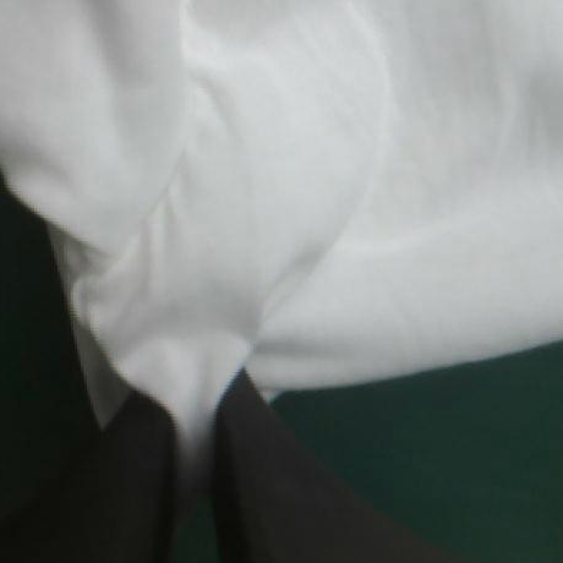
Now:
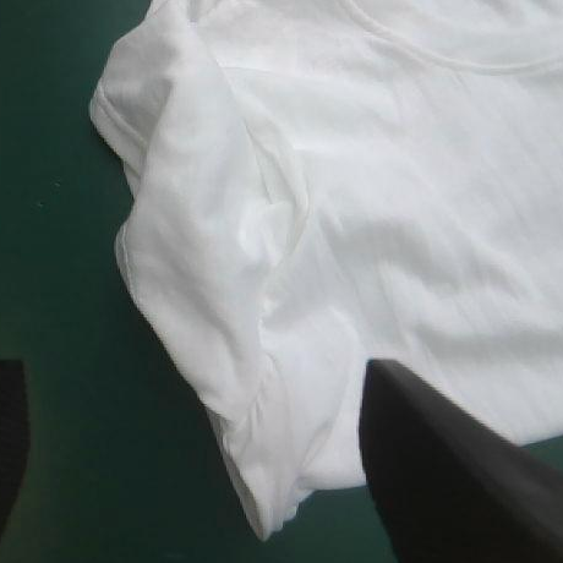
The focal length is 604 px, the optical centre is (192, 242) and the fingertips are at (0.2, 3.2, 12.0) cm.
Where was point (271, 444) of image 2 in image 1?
[197, 297]
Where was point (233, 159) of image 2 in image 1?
out of view
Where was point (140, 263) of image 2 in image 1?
out of view
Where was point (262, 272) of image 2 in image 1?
out of view
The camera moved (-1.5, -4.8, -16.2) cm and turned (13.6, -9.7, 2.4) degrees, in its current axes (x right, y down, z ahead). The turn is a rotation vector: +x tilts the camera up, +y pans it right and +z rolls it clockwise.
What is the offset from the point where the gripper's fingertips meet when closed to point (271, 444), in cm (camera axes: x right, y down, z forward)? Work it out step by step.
Match in image 1: (197, 297)
Lens distortion: small
Without the rotation = (197, 297) rotated by (-13.6, 9.7, -2.4) degrees = (310, 448)
Parallax in x = 310 - 271 = 39 px
Pixels from centre = 310 - 192 = 118 px
Depth = (focal length * move right - pixels from centre * move ahead) / parallax = (604 * (-1.5) - 118 * (-16.2)) / 39 = (-906 - (-1911.6)) / 39 = 1005.6 / 39 = 25.8 cm
Right of the camera = (x - centre x) * depth / focal length = (271 - 192) * 25.8 / 604 = 3.4 cm
Down from the camera = (y - centre y) * depth / focal length = (444 - 242) * 25.8 / 604 = 8.6 cm
From the fingertips = (right, down, depth) - fingertips = (3.4, 8.6, 25.8) - (0.2, 3.2, 12.0) = (3.2, 5.4, 13.8) cm
Between the fingers? no
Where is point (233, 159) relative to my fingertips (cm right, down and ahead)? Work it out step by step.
Match in image 1: out of view, so can't triangulate
Depth: about 28.1 cm
Right of the camera = (x - centre x) * depth / focal length = (233 - 192) * 28.1 / 604 = 1.9 cm
Down from the camera = (y - centre y) * depth / focal length = (159 - 242) * 28.1 / 604 = -3.9 cm
From the fingertips = (right, down, depth) - fingertips = (1.9, -3.9, 28.1) - (0.2, 3.2, 12.0) = (1.7, -7.1, 16.1) cm
Between the fingers? no
